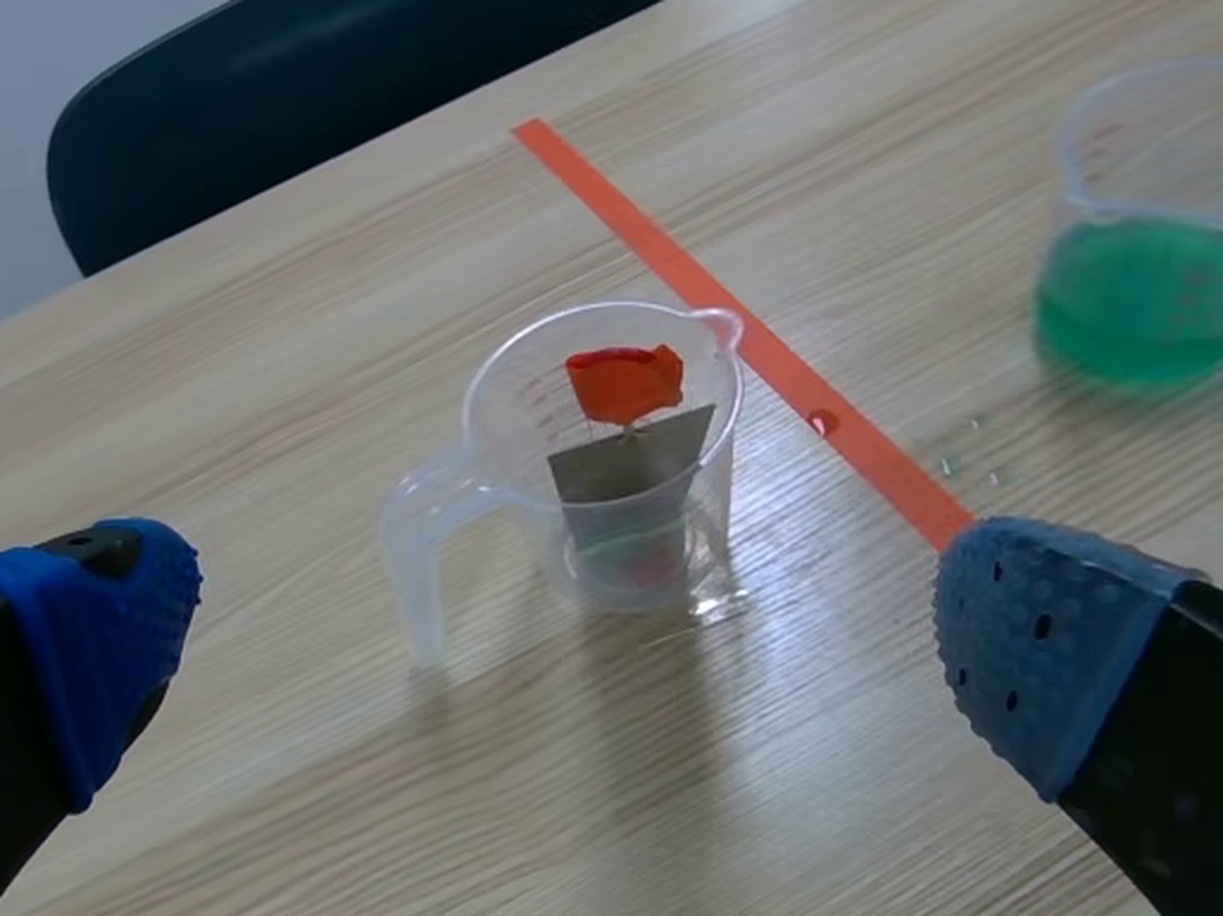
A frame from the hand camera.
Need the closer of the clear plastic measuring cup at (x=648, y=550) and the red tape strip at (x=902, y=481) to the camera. The clear plastic measuring cup sits closer.
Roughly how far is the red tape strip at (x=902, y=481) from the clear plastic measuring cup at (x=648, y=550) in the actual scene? The distance is about 11.9 cm.
